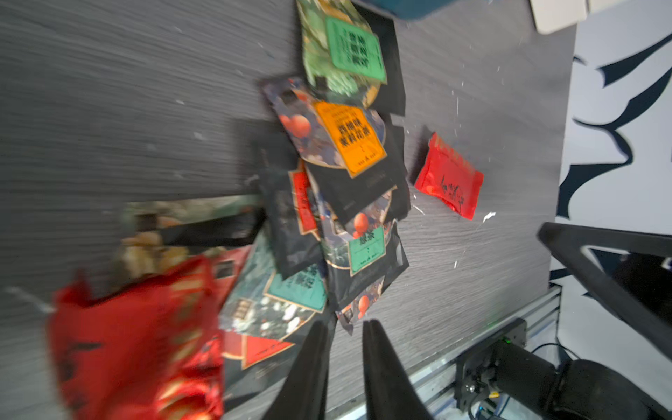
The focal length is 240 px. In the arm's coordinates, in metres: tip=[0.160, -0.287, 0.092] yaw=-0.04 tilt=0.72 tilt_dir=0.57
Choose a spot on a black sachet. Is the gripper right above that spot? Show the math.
Black sachet: pixel (348, 316)
Going straight down, the gripper lands at: (283, 286)
Offset right in the picture ≈ 0.050 m
Offset up in the picture ≈ -0.035 m
Picture right, in the arm's axes = (cos(yaw), sin(yaw)) = (cos(-0.04), sin(-0.04)) = (0.999, -0.040)
Picture up, in the arm's axes = (-sin(yaw), cos(yaw)) = (0.040, 0.999)
Move = offset right × picture right + offset up × picture up = 0.050 × (0.999, -0.040) + (-0.035) × (0.040, 0.999) = (0.049, -0.037) m
New position = tip + move = (0.160, -0.287) + (0.049, -0.037) = (0.209, -0.324) m
Distance to move = √(0.049² + (-0.037)²) = 0.061 m
Lined up (within 0.02 m)? 0.061 ≥ 0.02, so no
